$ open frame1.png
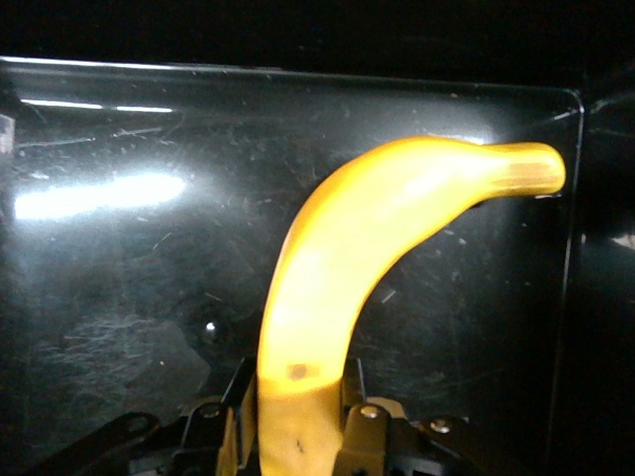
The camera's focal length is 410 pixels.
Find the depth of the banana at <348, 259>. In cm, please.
13.2 centimetres

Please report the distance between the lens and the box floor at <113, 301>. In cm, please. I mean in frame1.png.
17.2 centimetres

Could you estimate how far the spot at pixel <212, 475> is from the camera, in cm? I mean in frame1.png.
8.5 centimetres

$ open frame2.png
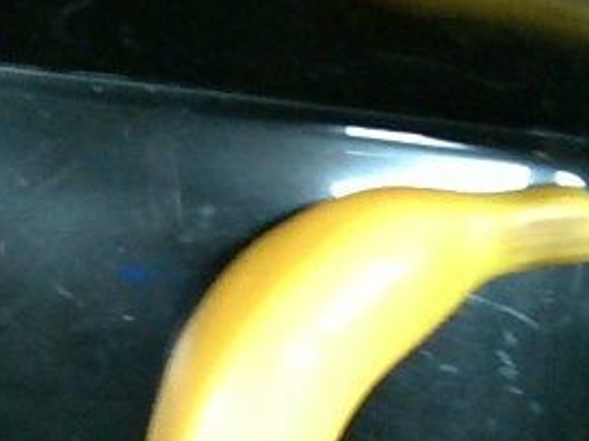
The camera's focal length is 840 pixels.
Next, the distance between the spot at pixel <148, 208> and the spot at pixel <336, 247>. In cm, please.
5.0 centimetres

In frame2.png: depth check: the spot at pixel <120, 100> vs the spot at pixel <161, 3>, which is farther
the spot at pixel <120, 100>

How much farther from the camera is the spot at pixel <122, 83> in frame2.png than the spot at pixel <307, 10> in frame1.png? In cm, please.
7.6 centimetres

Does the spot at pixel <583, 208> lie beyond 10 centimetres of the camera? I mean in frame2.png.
yes

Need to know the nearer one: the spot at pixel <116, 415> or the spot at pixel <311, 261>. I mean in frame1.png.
the spot at pixel <311, 261>

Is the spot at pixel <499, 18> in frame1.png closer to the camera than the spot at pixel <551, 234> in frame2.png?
yes

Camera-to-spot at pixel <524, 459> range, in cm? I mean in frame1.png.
17.8 centimetres

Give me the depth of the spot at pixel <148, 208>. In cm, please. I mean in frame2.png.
19.9 centimetres

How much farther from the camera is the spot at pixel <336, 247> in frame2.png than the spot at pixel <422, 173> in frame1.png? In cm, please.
4.3 centimetres

